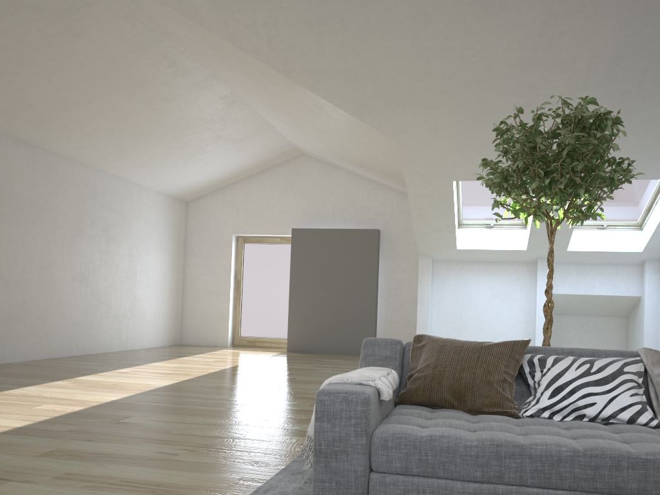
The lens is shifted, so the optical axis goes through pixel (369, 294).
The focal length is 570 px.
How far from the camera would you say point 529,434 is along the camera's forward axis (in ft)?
6.81

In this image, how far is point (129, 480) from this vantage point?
8.69ft

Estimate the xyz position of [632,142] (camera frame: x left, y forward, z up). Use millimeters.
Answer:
(-2863, 6227, 1657)

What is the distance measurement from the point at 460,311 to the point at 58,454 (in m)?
6.98

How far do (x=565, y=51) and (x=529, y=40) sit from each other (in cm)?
36

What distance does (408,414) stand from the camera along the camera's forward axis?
2.35 metres

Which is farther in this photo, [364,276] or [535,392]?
[364,276]

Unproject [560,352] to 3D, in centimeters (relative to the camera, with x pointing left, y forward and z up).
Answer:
(-89, 268, -27)

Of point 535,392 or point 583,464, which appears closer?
point 583,464

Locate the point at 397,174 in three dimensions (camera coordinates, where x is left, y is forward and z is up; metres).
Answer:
(-0.42, 8.70, 1.83)

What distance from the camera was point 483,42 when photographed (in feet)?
17.0

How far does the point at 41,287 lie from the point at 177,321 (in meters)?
3.53

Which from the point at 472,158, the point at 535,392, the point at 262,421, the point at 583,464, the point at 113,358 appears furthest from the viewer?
the point at 113,358

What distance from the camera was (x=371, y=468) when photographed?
208cm

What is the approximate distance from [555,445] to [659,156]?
5.58m

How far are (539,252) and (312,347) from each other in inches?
167

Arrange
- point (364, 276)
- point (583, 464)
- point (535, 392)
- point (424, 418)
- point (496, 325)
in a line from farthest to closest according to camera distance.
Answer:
1. point (364, 276)
2. point (496, 325)
3. point (535, 392)
4. point (424, 418)
5. point (583, 464)

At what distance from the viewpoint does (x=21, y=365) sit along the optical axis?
6830 millimetres

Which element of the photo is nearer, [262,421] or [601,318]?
[262,421]

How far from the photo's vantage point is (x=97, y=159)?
826 cm

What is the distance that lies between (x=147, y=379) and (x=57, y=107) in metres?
3.43

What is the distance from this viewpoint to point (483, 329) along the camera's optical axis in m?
9.19

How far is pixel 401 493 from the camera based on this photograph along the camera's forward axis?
78.3 inches
